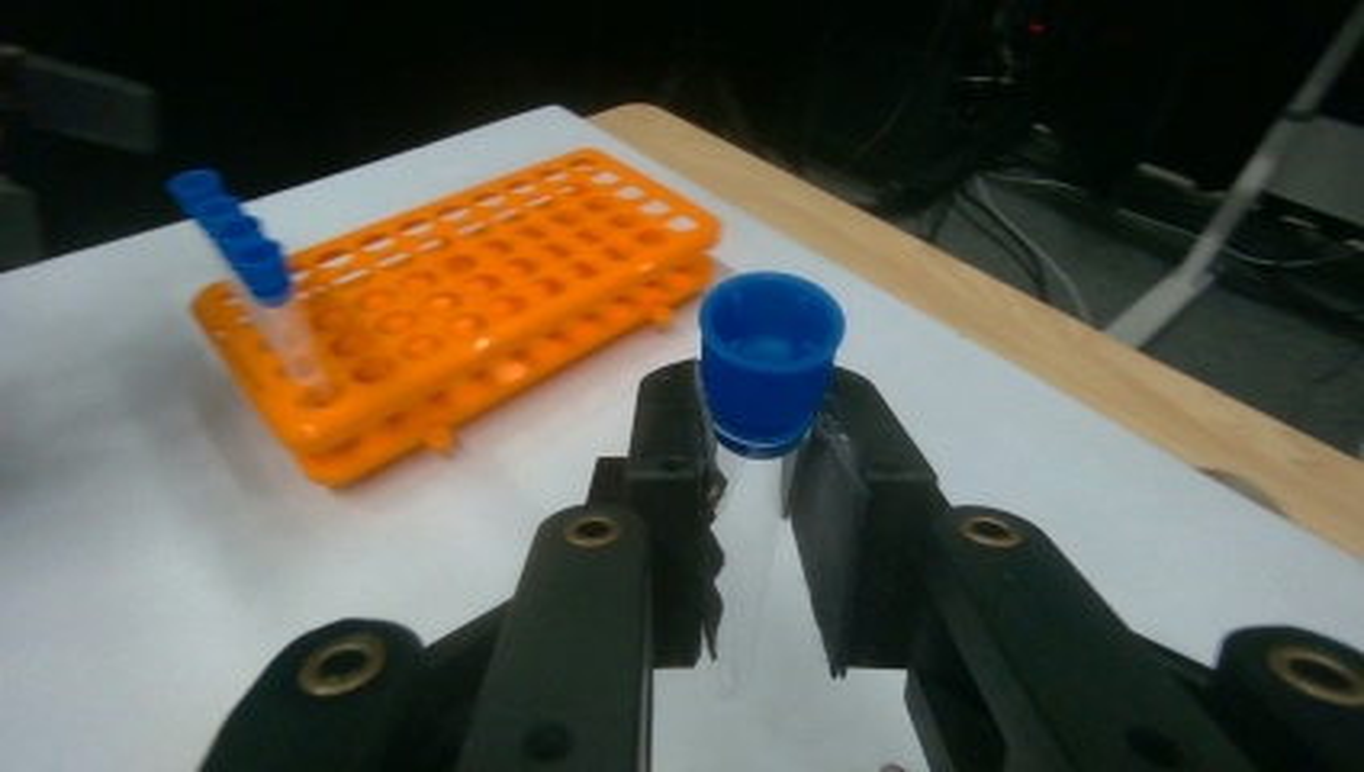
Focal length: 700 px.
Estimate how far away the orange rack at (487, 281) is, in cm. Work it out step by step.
Physical span ≈ 23.9 cm
Edges: (248, 395), (716, 224)
Span in pixels = √((716 − 248)² + (395 − 224)²) = 498 px
Depth = focal length × physical span / span in pixels = 700 × 23.9 / 498 = 33.6 cm
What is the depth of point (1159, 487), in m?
0.324
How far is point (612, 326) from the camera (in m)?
0.365
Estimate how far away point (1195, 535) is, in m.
0.305
